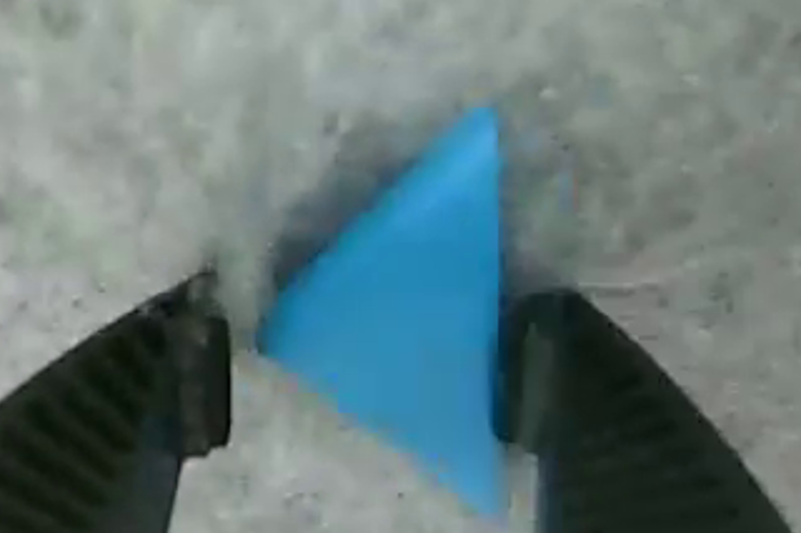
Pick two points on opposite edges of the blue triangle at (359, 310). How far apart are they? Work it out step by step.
Real size ≈ 2.3 cm
Edge pixels: (271, 310), (499, 310)
Apparent size = 499 − 271 = 228 px
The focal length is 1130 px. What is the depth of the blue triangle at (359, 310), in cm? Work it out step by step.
Depth = focal length × real size / apparent size = 1130 × 2.3 / 228 = 11.4 cm
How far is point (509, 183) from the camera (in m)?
0.113
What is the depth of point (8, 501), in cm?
9.2
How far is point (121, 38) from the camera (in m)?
0.107
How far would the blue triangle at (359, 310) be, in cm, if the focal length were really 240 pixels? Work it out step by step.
Depth = focal length × real size / apparent size = 240 × 2.3 / 228 = 2.4 cm
